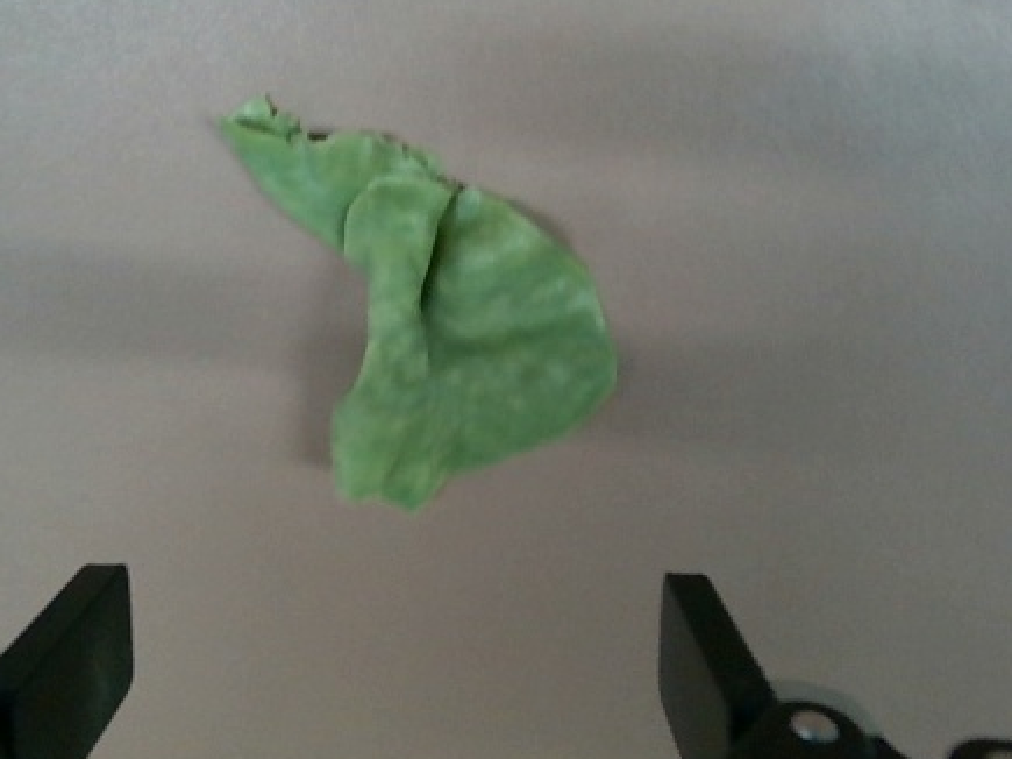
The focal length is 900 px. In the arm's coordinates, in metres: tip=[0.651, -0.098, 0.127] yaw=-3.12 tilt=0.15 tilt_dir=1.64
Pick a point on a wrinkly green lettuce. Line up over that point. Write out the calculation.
Wrinkly green lettuce: pixel (489, 357)
Going straight down, the gripper lands at: (416, 397)
Gap right in the picture ≈ 0.022 m
Gap up in the picture ≈ 0.010 m
Picture right, in the arm's axes = (cos(yaw), sin(yaw)) = (cos(-3.12), sin(-3.12)) = (-1.000, -0.022)
Picture up, in the arm's axes = (-sin(yaw), cos(yaw)) = (0.022, -1.000)
Move = gap right · picture right + gap up · picture up = 0.022 · (-1.000, -0.022) + 0.010 · (0.022, -1.000) = (-0.022, -0.010) m
New position = tip + move = (0.651, -0.098) + (-0.022, -0.010) = (0.629, -0.108) m
Distance to move = √((-0.022)² + (-0.010)²) = 0.024 m
Lined up before the move (within 0.02 m)? 0.024 ≥ 0.02, so no
